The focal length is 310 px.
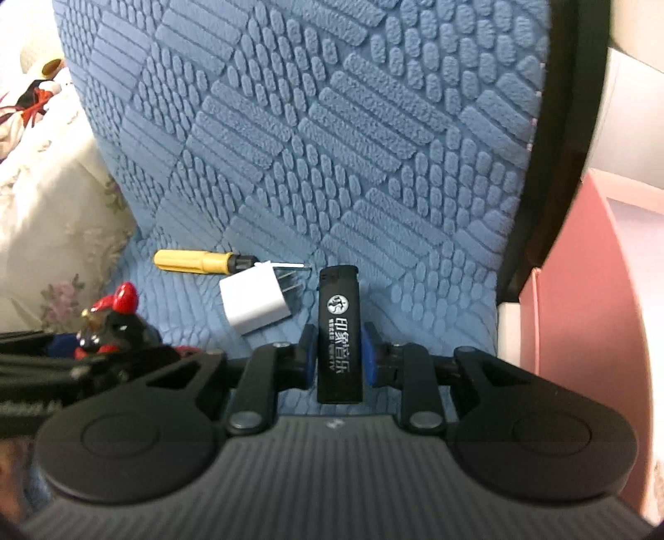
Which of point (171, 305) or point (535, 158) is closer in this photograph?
point (535, 158)

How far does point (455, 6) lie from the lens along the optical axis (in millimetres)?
100

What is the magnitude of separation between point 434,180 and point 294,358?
13.3cm

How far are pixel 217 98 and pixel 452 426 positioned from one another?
22.0cm

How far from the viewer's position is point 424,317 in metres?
0.216

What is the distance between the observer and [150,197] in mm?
265

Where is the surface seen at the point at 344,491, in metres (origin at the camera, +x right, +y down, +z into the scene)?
(0.001, 0.037, 0.039)

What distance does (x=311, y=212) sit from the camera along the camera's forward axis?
0.224 metres

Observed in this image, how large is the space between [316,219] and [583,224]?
0.179 m

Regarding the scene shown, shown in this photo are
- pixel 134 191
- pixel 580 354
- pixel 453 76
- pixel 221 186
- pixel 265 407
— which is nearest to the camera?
pixel 265 407

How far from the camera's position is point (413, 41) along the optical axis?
0.122m

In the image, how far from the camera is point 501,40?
10.2cm

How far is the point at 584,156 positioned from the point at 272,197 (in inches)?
8.49

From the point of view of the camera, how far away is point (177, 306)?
0.831 feet

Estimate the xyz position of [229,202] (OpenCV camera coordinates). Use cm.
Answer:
(-8.8, -4.6, 24.2)

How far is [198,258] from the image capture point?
0.851 ft

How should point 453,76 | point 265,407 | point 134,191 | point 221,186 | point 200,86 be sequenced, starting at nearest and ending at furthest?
point 265,407 → point 453,76 → point 200,86 → point 221,186 → point 134,191

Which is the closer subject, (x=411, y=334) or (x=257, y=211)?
(x=411, y=334)

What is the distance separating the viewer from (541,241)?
175 mm

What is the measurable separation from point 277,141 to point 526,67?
15.9cm

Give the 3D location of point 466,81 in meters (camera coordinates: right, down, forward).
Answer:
(0.065, -0.088, 0.126)

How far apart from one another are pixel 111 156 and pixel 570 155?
38.4 cm

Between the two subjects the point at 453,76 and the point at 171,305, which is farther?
the point at 171,305
